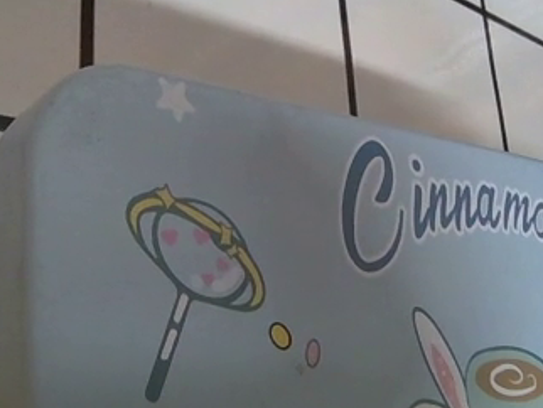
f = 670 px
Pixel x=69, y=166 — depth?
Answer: 0.076 m
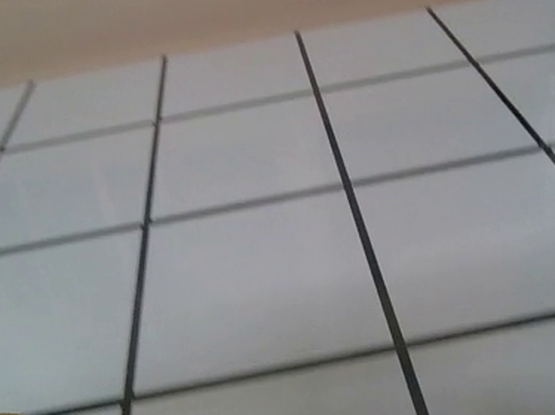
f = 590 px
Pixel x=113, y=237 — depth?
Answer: 0.285 m
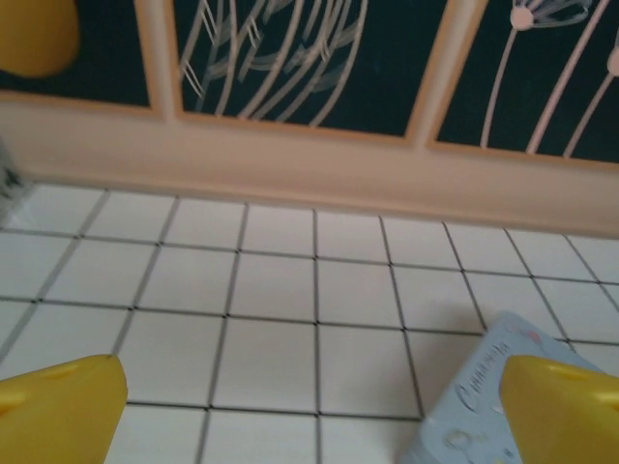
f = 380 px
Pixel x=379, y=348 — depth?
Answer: 0.409 m
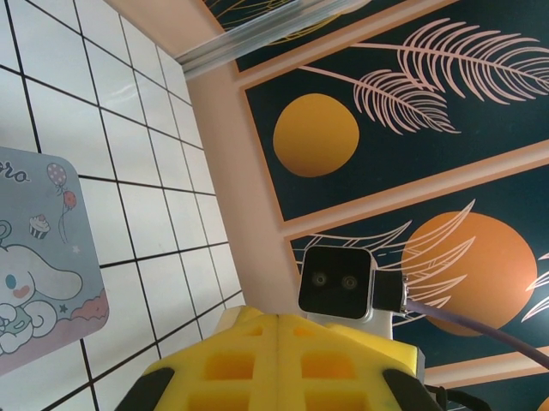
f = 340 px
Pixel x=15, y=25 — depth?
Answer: 0.340 m
